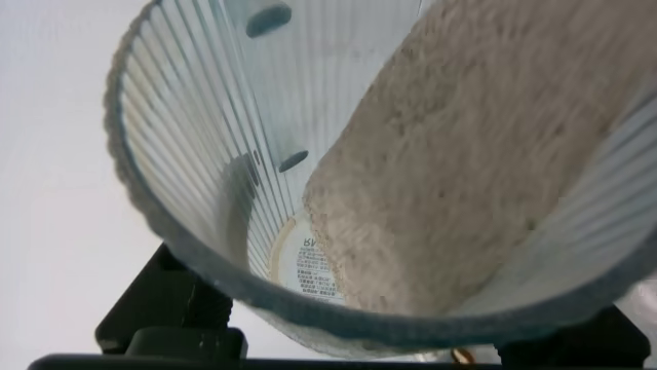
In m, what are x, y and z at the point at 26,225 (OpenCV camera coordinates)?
(-0.332, 0.047, 0.368)

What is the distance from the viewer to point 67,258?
14.69 inches

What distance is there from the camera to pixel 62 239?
0.370m

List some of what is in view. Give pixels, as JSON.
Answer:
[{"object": "ribbed translucent cup", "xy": [195, 154]}]

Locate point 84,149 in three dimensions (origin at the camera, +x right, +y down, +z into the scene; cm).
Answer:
(-25.5, -3.7, 35.3)

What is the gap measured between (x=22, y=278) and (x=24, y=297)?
0.078 feet

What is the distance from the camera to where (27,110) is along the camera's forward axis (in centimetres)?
34.4

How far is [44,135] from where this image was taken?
34.9 cm

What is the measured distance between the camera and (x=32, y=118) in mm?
345

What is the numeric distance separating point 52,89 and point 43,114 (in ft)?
0.093

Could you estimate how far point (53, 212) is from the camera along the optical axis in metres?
0.365

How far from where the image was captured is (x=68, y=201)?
1.192 ft

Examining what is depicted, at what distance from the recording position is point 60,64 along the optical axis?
1.105 ft
